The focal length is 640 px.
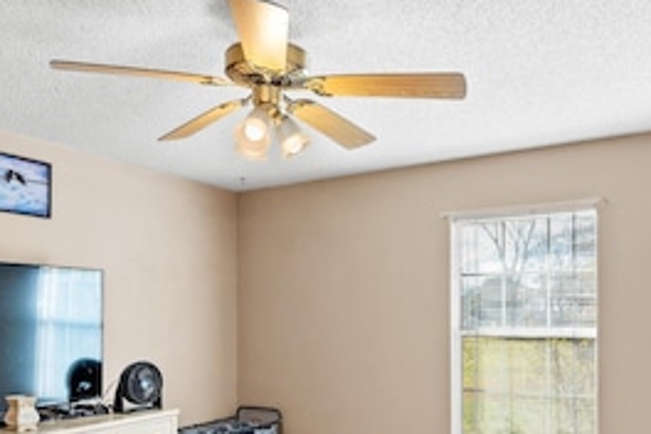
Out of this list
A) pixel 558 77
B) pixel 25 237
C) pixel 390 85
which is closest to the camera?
pixel 390 85

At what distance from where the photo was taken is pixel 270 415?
4659 millimetres

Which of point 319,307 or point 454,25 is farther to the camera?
point 319,307

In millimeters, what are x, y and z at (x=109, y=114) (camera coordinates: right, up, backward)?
(-1058, 474, -3295)

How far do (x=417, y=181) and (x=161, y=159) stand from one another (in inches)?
65.3

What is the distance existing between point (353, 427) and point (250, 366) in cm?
99

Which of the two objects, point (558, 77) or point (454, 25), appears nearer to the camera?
point (454, 25)

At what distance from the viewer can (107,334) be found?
12.8ft

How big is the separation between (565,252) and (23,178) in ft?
10.3

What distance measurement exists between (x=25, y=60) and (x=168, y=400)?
2439mm

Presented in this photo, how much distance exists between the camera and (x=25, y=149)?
3662 mm

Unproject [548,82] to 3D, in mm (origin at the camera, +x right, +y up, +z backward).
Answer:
(980, 562, -2870)

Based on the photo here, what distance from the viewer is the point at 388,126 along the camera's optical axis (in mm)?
3509

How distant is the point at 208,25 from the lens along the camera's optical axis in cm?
235

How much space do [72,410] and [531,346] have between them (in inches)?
106

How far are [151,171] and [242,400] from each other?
6.07 ft

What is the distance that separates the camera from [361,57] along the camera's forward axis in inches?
102

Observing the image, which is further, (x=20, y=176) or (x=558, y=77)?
(x=20, y=176)

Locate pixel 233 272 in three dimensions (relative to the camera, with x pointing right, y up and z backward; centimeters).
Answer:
(-71, -47, -498)

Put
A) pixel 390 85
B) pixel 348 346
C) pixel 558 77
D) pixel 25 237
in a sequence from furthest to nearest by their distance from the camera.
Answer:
1. pixel 348 346
2. pixel 25 237
3. pixel 558 77
4. pixel 390 85

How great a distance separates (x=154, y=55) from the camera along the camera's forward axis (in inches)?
102

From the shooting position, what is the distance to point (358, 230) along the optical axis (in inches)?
177

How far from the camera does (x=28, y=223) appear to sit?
3623 millimetres
